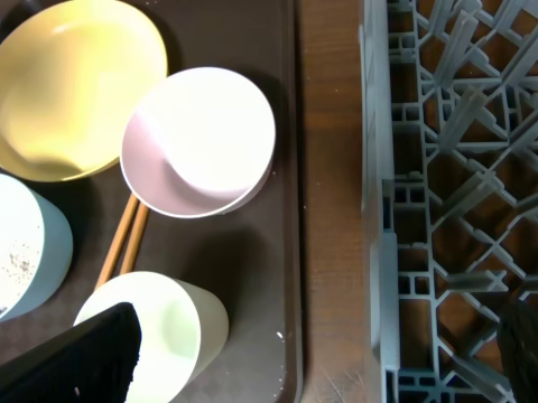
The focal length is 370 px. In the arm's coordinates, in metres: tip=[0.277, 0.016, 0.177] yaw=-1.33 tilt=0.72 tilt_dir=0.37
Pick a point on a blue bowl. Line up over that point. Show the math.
Blue bowl: pixel (2, 211)
Where the gripper would land: (339, 315)
Offset right in the image: about -0.277 m
Offset up in the image: about 0.078 m
Image right, in the arm's axes = (cos(yaw), sin(yaw)) = (cos(-1.33), sin(-1.33)) = (0.238, -0.971)
Image up, in the arm's axes = (-sin(yaw), cos(yaw)) = (0.971, 0.238)
Move = offset right * image right + offset up * image up = -0.277 * (0.238, -0.971) + 0.078 * (0.971, 0.238) = (0.010, 0.288) m
New position = tip + move = (0.277, 0.016) + (0.010, 0.288) = (0.287, 0.304) m
Distance to move = sqrt(0.010^2 + 0.288^2) = 0.288 m
Lined up before the move (within 0.02 m)? 0.288 >= 0.02, so no
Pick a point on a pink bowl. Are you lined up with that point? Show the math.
Pink bowl: pixel (198, 139)
Where the gripper would land: (339, 315)
Offset right in the image: about -0.116 m
Offset up in the image: about 0.140 m
Image right, in the arm's axes = (cos(yaw), sin(yaw)) = (cos(-1.33), sin(-1.33)) = (0.238, -0.971)
Image up, in the arm's axes = (-sin(yaw), cos(yaw)) = (0.971, 0.238)
Move = offset right * image right + offset up * image up = -0.116 * (0.238, -0.971) + 0.140 * (0.971, 0.238) = (0.108, 0.146) m
New position = tip + move = (0.277, 0.016) + (0.108, 0.146) = (0.385, 0.162) m
Distance to move = sqrt(0.108^2 + 0.146^2) = 0.182 m
Lined up (within 0.02 m)? 0.182 >= 0.02, so no
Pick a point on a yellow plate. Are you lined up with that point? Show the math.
Yellow plate: pixel (74, 68)
Where the gripper would land: (339, 315)
Offset right in the image: about -0.251 m
Offset up in the image: about 0.222 m
Image right, in the arm's axes = (cos(yaw), sin(yaw)) = (cos(-1.33), sin(-1.33)) = (0.238, -0.971)
Image up, in the arm's axes = (-sin(yaw), cos(yaw)) = (0.971, 0.238)
Move = offset right * image right + offset up * image up = -0.251 * (0.238, -0.971) + 0.222 * (0.971, 0.238) = (0.156, 0.297) m
New position = tip + move = (0.277, 0.016) + (0.156, 0.297) = (0.433, 0.313) m
Distance to move = sqrt(0.156^2 + 0.297^2) = 0.335 m
Lined up (within 0.02 m)? 0.335 >= 0.02, so no
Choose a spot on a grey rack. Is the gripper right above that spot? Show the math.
Grey rack: pixel (518, 87)
Where the gripper would land: (339, 315)
Offset right in the image: about 0.142 m
Offset up in the image: about 0.171 m
Image right, in the arm's axes = (cos(yaw), sin(yaw)) = (cos(-1.33), sin(-1.33)) = (0.238, -0.971)
Image up, in the arm's axes = (-sin(yaw), cos(yaw)) = (0.971, 0.238)
Move = offset right * image right + offset up * image up = 0.142 * (0.238, -0.971) + 0.171 * (0.971, 0.238) = (0.200, -0.097) m
New position = tip + move = (0.277, 0.016) + (0.200, -0.097) = (0.477, -0.081) m
Distance to move = sqrt(0.200^2 + (-0.097)^2) = 0.222 m
Lined up (within 0.02 m)? 0.222 >= 0.02, so no
